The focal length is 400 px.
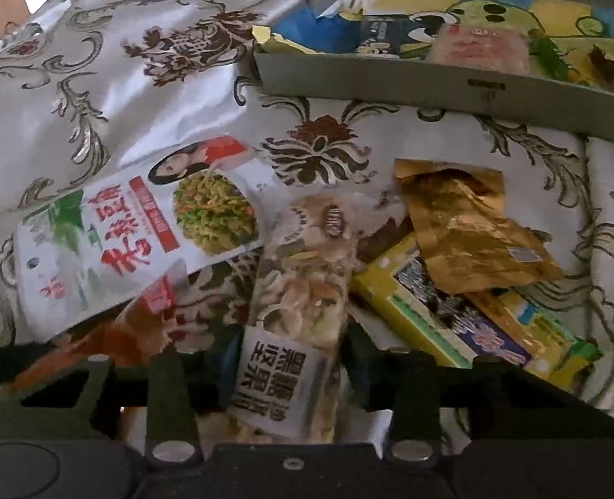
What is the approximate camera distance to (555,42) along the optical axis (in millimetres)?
291

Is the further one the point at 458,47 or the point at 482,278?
the point at 458,47

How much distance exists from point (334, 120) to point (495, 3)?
272mm

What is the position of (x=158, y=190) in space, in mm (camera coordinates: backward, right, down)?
(-216, -83, -33)

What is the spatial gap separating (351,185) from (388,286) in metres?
0.075

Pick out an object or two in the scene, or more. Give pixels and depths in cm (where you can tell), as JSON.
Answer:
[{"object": "clear nut bar", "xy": [306, 296]}, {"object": "grey tray", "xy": [480, 87], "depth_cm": 22.0}, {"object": "damask cloth", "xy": [45, 79], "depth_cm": 28.8}]

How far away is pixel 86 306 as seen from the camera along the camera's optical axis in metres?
0.165

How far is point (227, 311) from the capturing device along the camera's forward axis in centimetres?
17.4

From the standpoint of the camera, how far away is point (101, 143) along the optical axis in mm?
265

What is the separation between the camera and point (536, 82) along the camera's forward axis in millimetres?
199

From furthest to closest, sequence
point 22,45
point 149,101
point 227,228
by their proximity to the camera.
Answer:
point 22,45
point 149,101
point 227,228

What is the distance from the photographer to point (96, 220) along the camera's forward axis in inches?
7.65

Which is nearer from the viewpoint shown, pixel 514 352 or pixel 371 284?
pixel 514 352

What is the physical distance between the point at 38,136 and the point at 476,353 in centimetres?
32.7

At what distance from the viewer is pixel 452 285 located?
15.4 centimetres

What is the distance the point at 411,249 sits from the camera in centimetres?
18.5

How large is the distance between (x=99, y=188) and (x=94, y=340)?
0.358 feet

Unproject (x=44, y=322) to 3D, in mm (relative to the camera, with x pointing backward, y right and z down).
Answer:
(-160, -122, 36)
